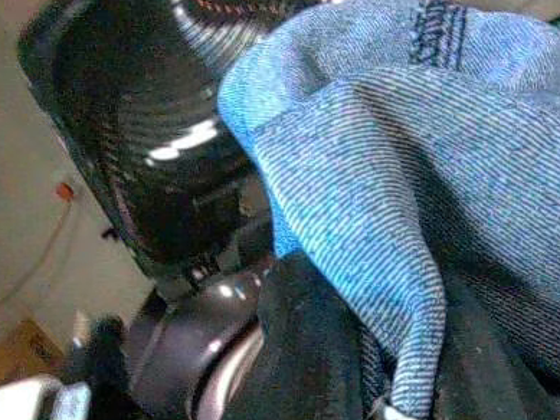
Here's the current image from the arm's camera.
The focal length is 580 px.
[INFO] real distance the spot at [52, 386] to the spot at [524, 148]: 113 millimeters
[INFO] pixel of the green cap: Not in frame
[INFO] distance from camera to the denim at pixel [557, 166]: 83 millimeters
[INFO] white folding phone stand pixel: Not in the image
